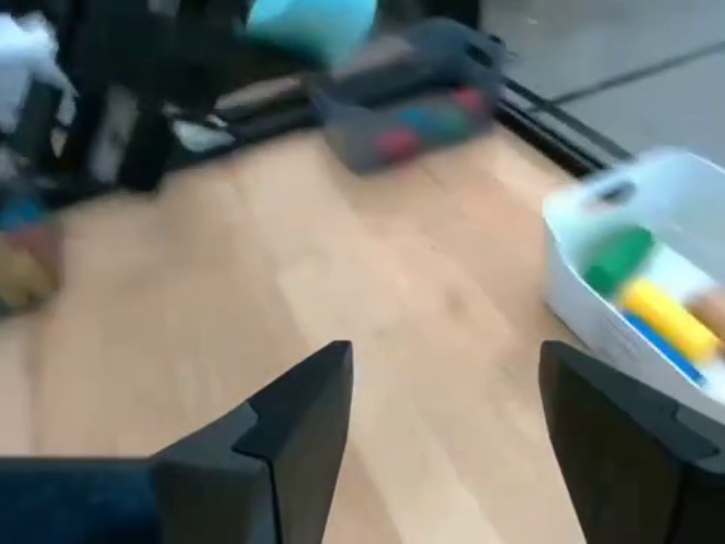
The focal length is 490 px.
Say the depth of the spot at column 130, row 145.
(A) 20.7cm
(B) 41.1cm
(A)
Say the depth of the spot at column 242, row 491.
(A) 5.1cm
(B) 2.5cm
(A)
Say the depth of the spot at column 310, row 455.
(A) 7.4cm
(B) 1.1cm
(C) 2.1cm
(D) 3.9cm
(A)
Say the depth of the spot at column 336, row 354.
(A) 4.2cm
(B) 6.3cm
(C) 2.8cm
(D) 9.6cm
(D)
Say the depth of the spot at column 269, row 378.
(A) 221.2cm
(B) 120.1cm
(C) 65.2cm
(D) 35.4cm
(D)
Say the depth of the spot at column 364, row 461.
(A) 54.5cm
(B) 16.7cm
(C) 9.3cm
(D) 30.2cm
(D)
